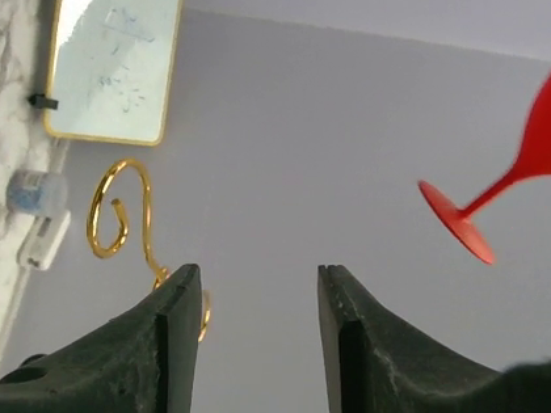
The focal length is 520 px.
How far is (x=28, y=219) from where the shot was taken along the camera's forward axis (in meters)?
0.723

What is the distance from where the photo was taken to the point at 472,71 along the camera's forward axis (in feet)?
2.949

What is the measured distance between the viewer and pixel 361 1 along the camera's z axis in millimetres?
847

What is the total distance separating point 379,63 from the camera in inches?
35.56

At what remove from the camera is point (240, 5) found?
0.898 meters

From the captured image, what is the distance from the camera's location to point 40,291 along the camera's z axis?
758 mm

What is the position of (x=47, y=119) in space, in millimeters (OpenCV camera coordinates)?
(-296, -113, 675)

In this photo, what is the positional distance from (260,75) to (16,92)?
1.311 ft

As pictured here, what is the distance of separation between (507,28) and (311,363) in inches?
24.72

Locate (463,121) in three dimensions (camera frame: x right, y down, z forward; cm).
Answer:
(31.9, -14.4, 86.8)

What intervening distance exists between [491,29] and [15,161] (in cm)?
76.0

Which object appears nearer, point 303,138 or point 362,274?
point 362,274

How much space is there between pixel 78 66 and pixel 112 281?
1.015 ft

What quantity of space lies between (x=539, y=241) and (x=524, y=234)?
0.086 feet

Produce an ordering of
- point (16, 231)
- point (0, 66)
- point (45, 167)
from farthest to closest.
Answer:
point (45, 167), point (16, 231), point (0, 66)

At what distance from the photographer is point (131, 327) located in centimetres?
9.6

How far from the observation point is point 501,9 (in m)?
0.809

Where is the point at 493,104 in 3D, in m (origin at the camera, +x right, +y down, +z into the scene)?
(0.376, -0.176, 0.879)

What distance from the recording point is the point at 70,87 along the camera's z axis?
2.270 feet

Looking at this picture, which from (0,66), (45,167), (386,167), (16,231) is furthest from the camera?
(386,167)

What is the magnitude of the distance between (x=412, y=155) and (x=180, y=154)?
1.248 ft

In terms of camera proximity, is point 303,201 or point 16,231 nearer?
point 16,231

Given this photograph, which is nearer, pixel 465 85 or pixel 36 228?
pixel 36 228
